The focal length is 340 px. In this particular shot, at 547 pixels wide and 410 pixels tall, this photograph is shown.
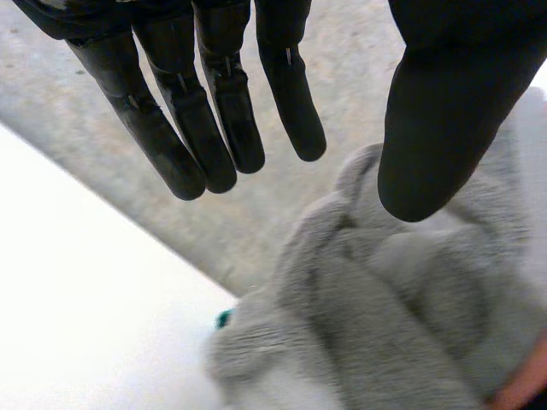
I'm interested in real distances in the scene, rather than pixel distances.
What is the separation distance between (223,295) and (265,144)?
0.765 feet

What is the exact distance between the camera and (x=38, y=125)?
43.8cm

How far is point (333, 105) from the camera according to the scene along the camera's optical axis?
48.9 centimetres

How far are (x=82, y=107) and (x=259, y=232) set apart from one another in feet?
0.97

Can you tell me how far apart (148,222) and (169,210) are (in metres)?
0.03

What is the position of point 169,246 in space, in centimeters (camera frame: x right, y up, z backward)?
(-15.4, -5.7, -49.3)

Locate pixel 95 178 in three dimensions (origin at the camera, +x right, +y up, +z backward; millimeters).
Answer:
(-246, 41, -459)

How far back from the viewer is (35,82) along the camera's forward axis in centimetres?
42.6

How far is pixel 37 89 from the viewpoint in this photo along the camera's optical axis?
1.404 feet

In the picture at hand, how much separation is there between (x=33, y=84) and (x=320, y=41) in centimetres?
38.6

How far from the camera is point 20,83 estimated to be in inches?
16.73

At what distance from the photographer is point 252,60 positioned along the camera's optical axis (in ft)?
1.55

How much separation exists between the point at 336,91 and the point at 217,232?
0.892 feet

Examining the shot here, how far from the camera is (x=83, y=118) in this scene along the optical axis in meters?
0.44

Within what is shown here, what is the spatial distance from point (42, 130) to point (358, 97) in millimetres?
436

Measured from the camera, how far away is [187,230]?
501 millimetres

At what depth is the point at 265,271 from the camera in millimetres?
523

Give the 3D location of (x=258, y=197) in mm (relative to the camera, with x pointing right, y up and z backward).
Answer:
(-24, 15, -503)
